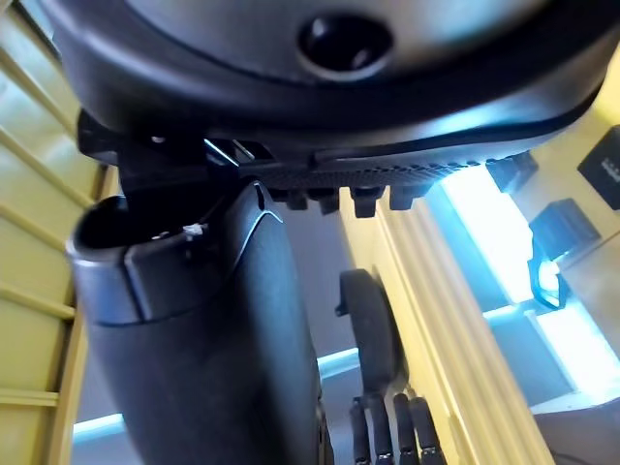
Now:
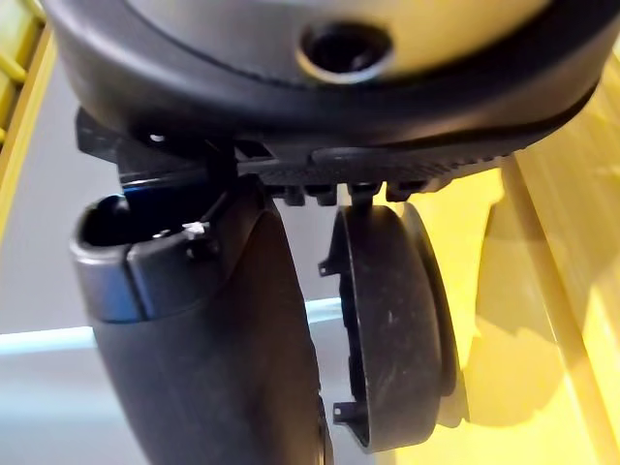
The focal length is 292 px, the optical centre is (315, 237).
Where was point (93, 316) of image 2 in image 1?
on the gripper
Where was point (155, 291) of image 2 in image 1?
on the gripper
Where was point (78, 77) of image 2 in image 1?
on the gripper
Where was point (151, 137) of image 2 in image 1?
on the gripper
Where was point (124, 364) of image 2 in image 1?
on the gripper
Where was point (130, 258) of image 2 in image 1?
on the gripper
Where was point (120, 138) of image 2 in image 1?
on the gripper
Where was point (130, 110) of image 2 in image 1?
on the gripper
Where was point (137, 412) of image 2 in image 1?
on the gripper
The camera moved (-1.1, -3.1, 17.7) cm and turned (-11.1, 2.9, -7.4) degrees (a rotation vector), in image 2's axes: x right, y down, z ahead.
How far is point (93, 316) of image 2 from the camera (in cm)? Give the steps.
In image 1: it moves with the camera, so can't triangulate
Estimated depth ~ 5.1 cm
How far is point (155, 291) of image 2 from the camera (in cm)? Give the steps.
In image 1: it moves with the camera, so can't triangulate
Estimated depth ~ 4.8 cm
